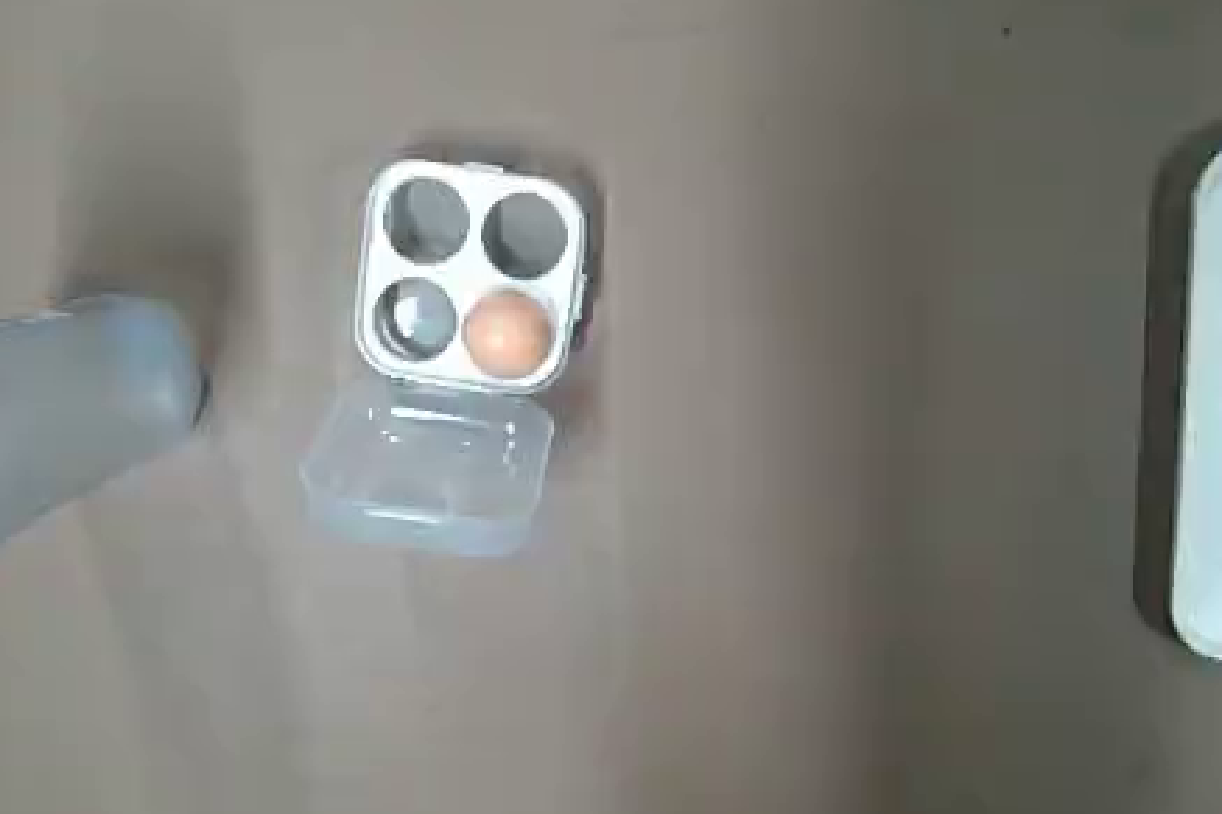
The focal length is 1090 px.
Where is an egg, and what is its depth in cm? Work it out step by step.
Pixel: (507, 331)
Opposite edges: (465, 335), (552, 335)
Span in pixels = 552 - 465 = 87 px
Actual span ≈ 4.0 cm
Distance = focal length * actual span / span in pixels = 1090 * 4.0 / 87 = 50.1 cm
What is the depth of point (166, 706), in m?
0.616
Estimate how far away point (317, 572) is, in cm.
59.1
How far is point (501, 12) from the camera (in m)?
0.515
